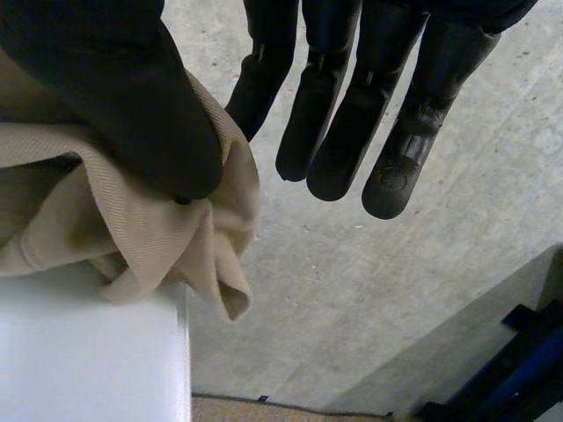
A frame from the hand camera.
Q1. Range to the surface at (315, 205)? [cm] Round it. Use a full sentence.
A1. Looking through the camera, the surface at (315, 205) is about 66 centimeters away.

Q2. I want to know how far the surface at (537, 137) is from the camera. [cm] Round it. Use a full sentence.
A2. Seen from the camera, the surface at (537, 137) lies at a depth of 69 centimeters.

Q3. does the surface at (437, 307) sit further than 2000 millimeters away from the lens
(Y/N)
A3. N

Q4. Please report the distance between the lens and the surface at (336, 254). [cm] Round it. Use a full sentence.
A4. The z-distance from the camera to the surface at (336, 254) is 74 centimeters.

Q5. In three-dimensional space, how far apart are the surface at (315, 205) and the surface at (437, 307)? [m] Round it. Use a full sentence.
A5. The actual distance between the surface at (315, 205) and the surface at (437, 307) is close to 0.51 meters.

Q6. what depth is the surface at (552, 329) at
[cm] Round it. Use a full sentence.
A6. The distance from the camera to the surface at (552, 329) is 100 centimeters.

